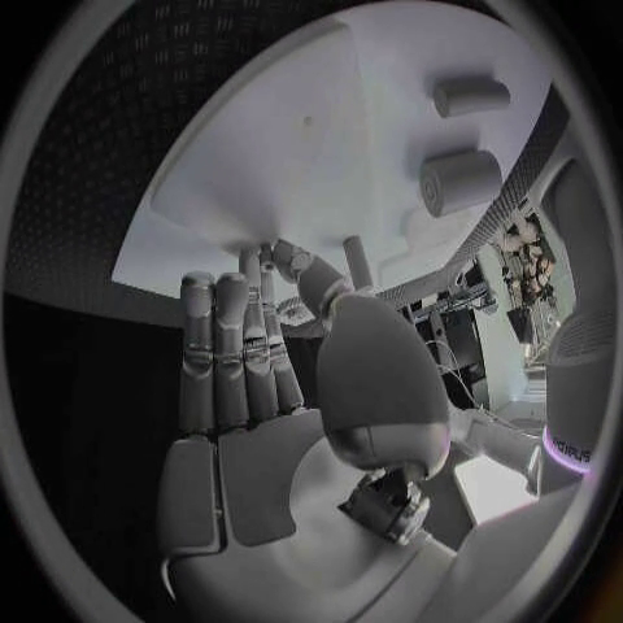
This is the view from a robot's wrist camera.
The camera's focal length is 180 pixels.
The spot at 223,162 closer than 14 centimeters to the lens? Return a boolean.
true
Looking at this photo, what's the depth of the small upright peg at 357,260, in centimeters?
13.3 centimeters
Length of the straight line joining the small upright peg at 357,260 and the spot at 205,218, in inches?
4.3 inches
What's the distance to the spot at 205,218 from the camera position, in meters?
0.086 meters
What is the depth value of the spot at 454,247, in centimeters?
23.0 centimeters
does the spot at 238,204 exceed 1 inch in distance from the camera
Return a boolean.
true
